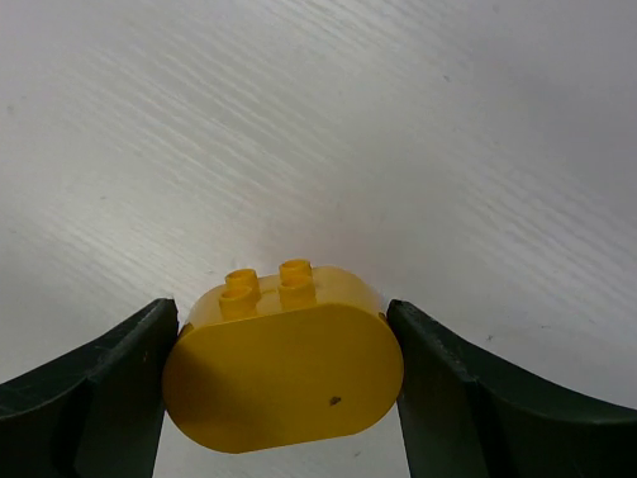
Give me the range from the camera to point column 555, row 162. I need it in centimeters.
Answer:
17.0 cm
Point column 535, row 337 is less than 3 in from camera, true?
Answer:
no
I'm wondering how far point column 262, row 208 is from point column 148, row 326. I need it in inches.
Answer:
3.1 in
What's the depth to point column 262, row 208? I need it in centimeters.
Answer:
18.5 cm
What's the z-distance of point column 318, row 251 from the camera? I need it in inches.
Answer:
7.3 in
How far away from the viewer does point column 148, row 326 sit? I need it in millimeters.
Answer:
117 mm
